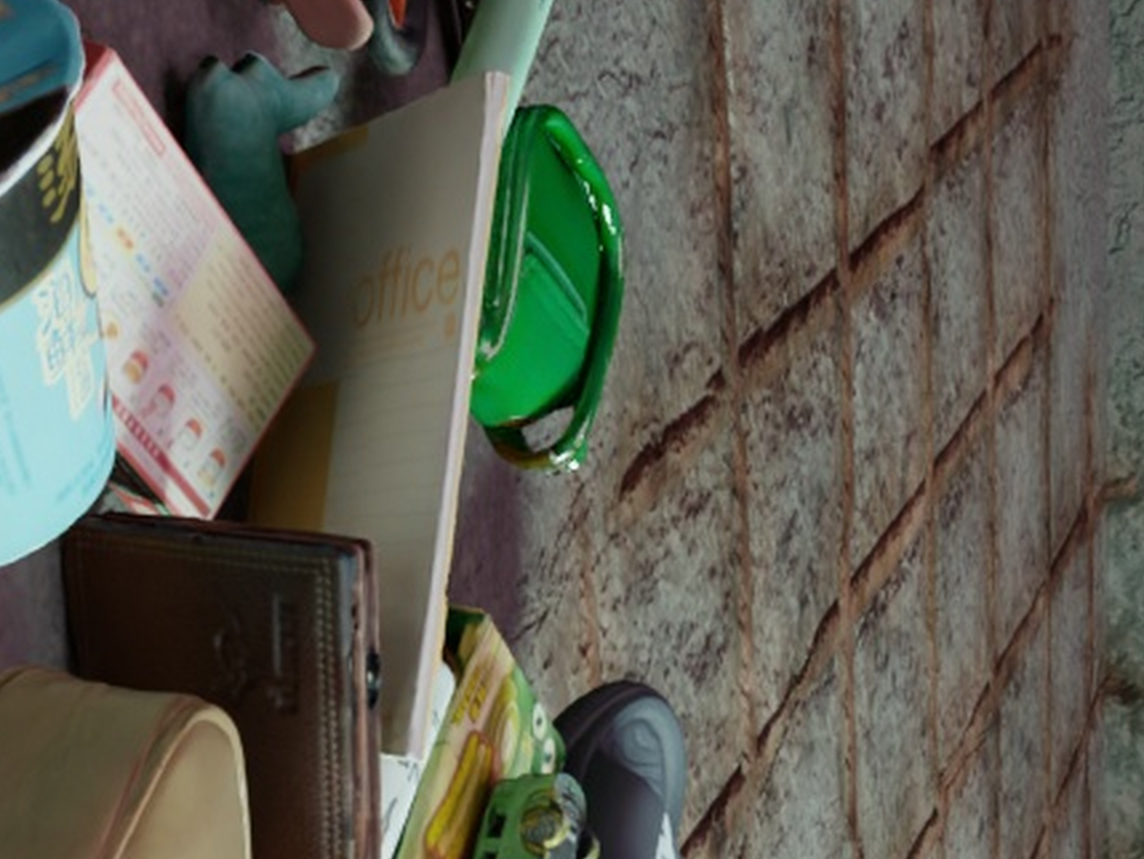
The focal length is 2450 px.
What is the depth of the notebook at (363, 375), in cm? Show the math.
Edges: (463, 78), (385, 754)
True span ≈ 21.6 cm
Span in pixels = √((463 − 385)² + (754 − 78)²) = 680 px
Distance from the camera = focal length × true span / span in pixels = 2450 × 21.6 / 680 = 77.8 cm
